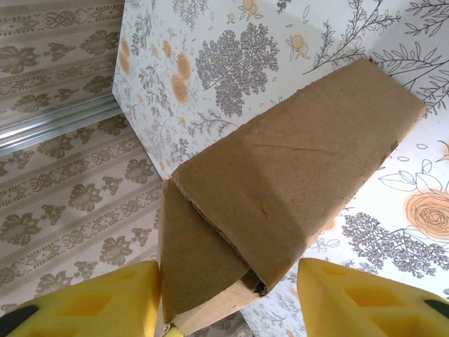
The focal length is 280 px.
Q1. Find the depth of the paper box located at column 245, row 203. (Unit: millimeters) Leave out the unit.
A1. 96

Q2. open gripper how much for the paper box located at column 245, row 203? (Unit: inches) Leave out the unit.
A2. 2

